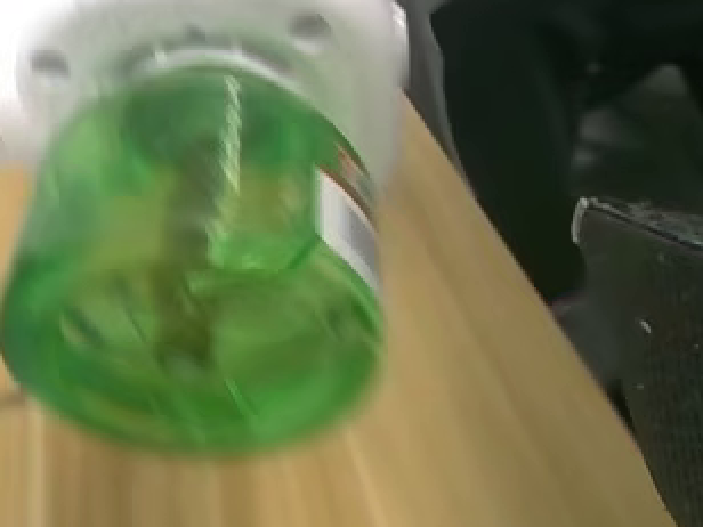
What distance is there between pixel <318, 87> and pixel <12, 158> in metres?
0.047 m
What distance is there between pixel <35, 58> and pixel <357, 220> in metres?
0.049 m
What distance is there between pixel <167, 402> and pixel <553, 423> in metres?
0.295 m
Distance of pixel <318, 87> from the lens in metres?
0.120 m
